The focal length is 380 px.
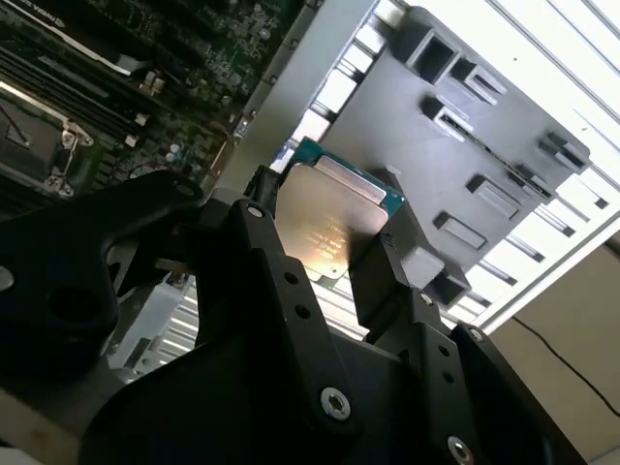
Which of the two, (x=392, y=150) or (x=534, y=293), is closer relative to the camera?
(x=392, y=150)

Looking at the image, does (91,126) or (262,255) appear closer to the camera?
(262,255)

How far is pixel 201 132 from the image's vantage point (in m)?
0.317

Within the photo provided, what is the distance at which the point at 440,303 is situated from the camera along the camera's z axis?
39.9 cm

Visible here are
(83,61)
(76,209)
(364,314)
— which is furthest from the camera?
(83,61)

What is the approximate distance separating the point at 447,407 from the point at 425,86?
0.298m

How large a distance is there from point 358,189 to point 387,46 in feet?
0.721

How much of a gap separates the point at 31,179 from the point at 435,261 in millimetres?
345

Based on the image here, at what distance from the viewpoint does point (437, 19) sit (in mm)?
297

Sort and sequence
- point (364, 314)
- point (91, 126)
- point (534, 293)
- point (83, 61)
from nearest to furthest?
1. point (364, 314)
2. point (83, 61)
3. point (91, 126)
4. point (534, 293)

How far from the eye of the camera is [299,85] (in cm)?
15.6

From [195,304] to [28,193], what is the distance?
197mm

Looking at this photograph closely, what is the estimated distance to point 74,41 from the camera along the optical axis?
21.8 cm

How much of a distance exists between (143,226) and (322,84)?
4.00 inches

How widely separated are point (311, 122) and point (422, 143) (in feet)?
0.334

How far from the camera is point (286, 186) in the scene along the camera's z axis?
0.132 m

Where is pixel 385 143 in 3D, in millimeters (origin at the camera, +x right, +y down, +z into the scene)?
(68, -79, 343)

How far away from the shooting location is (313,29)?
145mm

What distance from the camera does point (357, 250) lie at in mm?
144

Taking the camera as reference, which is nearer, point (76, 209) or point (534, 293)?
point (76, 209)

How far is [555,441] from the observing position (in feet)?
0.270

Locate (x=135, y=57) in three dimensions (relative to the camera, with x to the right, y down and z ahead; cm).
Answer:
(-11.0, -11.1, 24.1)

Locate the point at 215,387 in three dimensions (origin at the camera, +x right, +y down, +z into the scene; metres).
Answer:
(-0.016, 0.027, 0.065)
